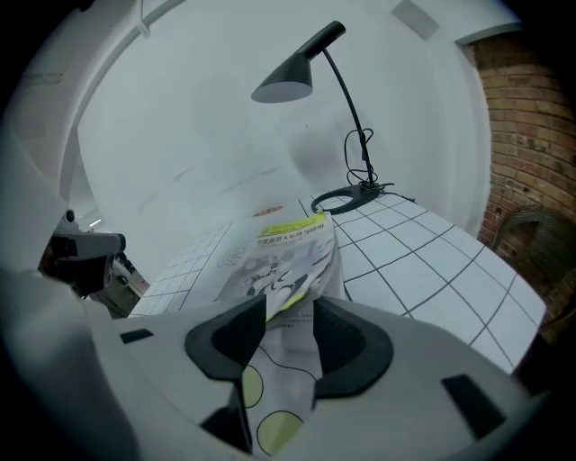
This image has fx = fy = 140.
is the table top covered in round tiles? No, the tiles are square
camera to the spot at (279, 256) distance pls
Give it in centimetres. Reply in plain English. Estimated at 21.3 cm.
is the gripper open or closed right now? It's open, with a gap between the two black fingers.
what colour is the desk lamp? Black
